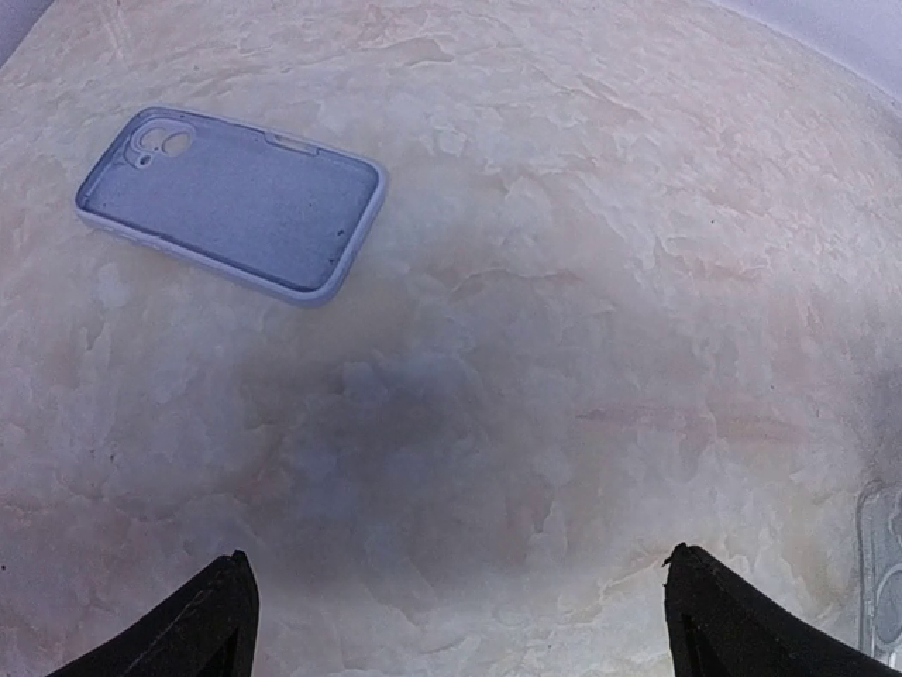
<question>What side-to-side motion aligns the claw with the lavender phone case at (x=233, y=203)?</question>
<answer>My estimate is 10.1 cm to the left.</answer>
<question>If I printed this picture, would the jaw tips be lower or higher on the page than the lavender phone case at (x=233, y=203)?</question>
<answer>In the picture, the jaw tips appear lower than the lavender phone case at (x=233, y=203).</answer>
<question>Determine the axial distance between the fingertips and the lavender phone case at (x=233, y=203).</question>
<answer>About 15.1 cm along the axis.</answer>
